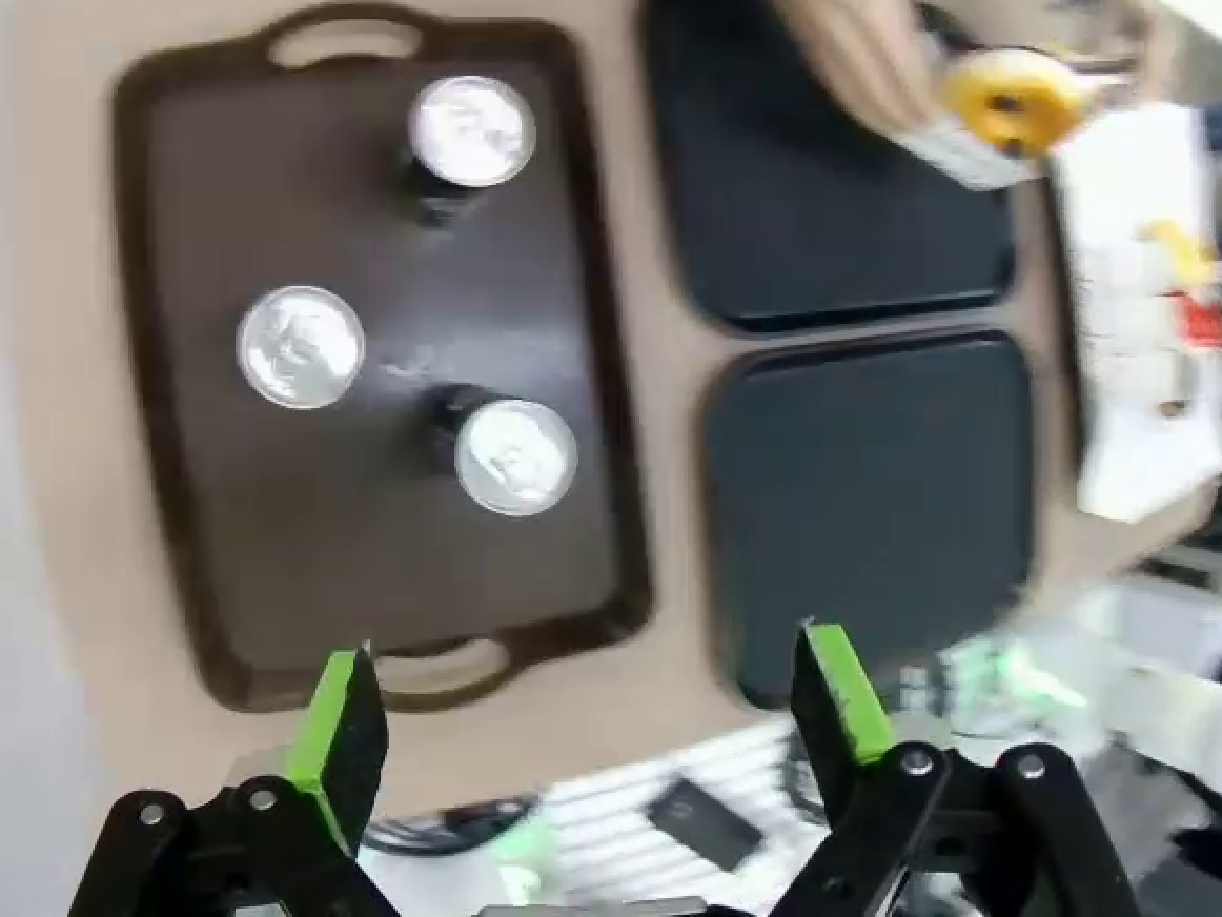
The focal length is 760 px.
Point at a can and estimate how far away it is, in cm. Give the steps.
Location: (299, 337)
Opposite edges: (292, 406), (309, 288)
Span in the image = sqrt((309 - 292)^2 + (406 - 288)^2) = 119 px
Physical span: about 5.1 cm
Distance = focal length * physical span / span in the image = 760 * 5.1 / 119 = 32.6 cm
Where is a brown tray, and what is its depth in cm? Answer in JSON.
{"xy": [324, 528], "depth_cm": 43.8}
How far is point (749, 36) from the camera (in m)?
0.489
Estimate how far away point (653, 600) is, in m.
0.487
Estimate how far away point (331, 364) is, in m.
0.317
